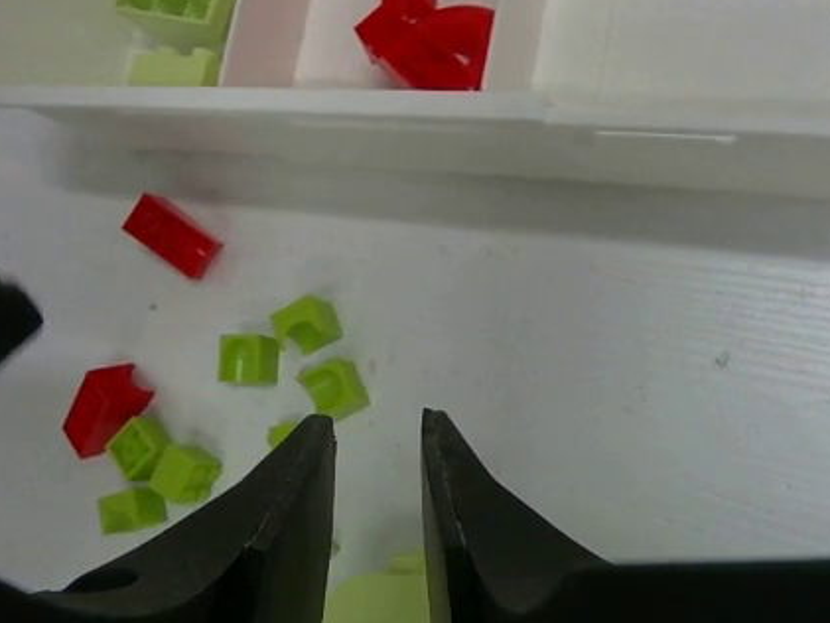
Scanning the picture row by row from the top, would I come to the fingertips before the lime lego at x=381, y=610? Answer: Yes.
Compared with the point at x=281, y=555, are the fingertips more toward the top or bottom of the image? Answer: Top.
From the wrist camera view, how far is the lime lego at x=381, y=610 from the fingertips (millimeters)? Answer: 79mm.
